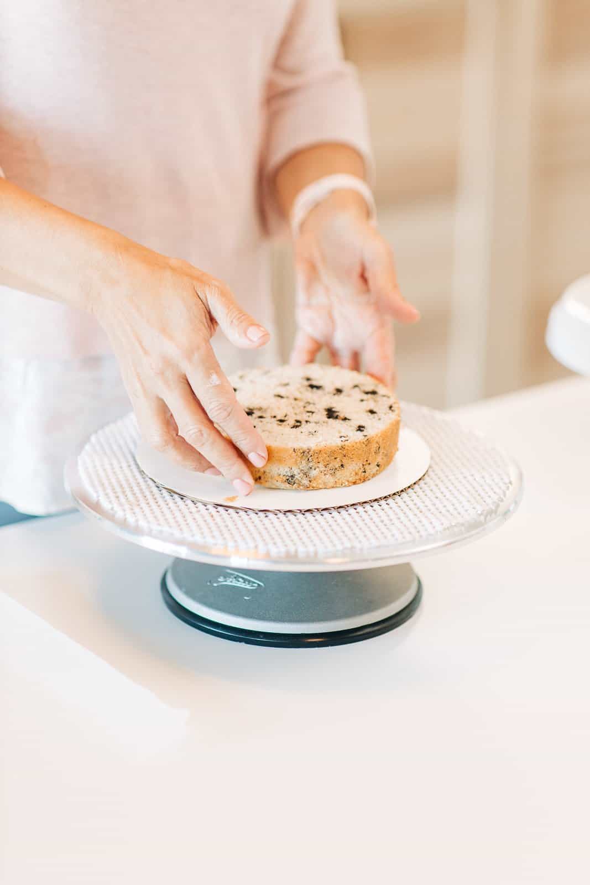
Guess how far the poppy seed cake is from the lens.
about 998 mm
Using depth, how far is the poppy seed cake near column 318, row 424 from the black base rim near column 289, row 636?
about 154 mm
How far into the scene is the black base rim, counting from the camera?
about 934 mm
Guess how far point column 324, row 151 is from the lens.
about 1323 mm
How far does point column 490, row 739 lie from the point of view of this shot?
about 855 mm
